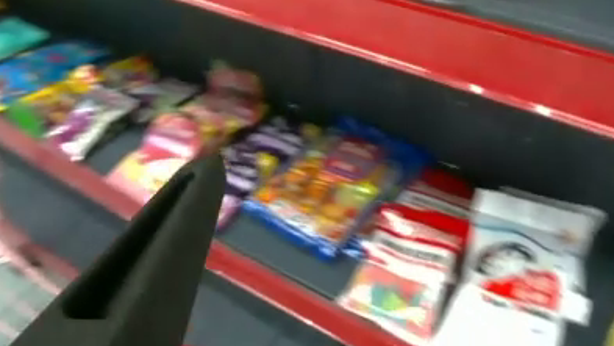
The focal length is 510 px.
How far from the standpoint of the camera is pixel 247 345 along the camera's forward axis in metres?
1.051

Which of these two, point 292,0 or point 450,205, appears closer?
point 292,0

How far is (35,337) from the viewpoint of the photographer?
0.266 feet

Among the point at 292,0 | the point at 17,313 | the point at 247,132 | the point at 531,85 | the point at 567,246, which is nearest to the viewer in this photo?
the point at 531,85

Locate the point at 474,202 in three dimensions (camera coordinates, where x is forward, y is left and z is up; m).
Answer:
(0.713, -0.242, -0.043)

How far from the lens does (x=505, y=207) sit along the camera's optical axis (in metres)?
0.635

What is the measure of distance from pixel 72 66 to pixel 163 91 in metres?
0.219

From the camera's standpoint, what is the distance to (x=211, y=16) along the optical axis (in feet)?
3.032

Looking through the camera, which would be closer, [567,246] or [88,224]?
[567,246]

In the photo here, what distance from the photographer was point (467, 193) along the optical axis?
0.733 metres

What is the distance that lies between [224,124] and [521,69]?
66.2 cm

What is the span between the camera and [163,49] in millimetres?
1080

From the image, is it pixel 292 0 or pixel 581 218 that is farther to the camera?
pixel 581 218

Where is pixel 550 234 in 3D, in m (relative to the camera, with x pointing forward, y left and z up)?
(0.607, -0.307, -0.077)

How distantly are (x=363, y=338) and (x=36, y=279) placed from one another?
3.217 ft

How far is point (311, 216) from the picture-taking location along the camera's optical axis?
0.700m

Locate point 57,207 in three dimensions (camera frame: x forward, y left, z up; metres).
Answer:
(1.394, 0.616, -0.089)

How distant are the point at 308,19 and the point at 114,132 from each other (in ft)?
2.234

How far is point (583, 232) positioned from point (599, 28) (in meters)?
0.417

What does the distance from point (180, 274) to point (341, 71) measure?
2.381 feet

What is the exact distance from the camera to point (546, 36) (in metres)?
0.260

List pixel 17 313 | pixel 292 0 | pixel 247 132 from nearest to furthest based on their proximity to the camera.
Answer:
pixel 292 0 → pixel 247 132 → pixel 17 313

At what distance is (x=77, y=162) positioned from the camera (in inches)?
35.15
